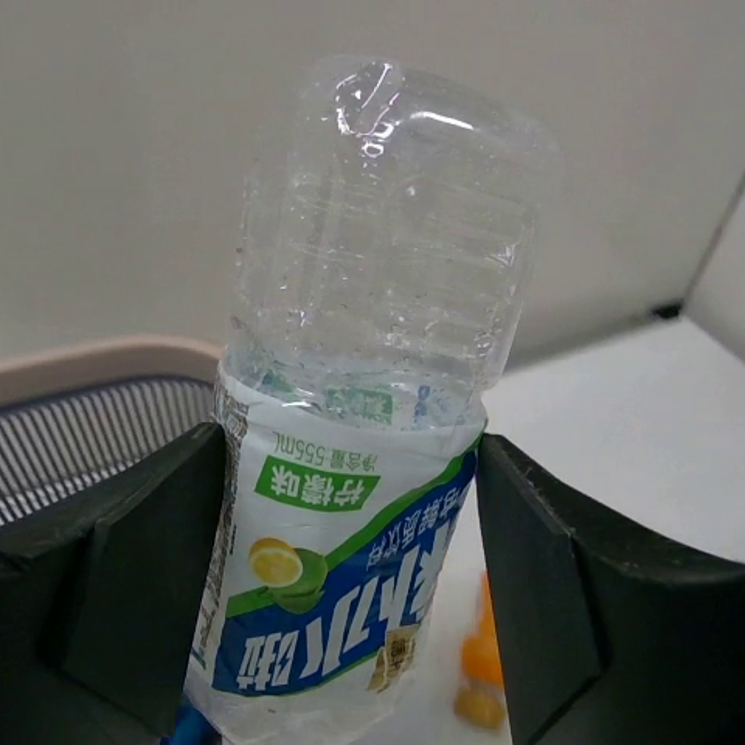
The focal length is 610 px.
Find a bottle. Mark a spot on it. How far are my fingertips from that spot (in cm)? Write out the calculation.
Where the fingertips would meet: at (349, 446), depth ~ 14.9 cm
Bottle: at (393, 402), depth ~ 13.3 cm
Ahead = object depth - fingertip depth = 13.3 - 14.9 = -1.6 cm
Right of the fingertips ~ 1.0 cm
Down from the fingertips ~ -1.1 cm
Distance = sqrt(ahead**2 + right**2 + down**2) = sqrt((-1.6)**2 + 1.0**2 + (-1.1)**2) = 2.2 cm
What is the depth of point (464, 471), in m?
0.14
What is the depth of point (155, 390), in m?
0.36
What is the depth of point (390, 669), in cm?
15.3
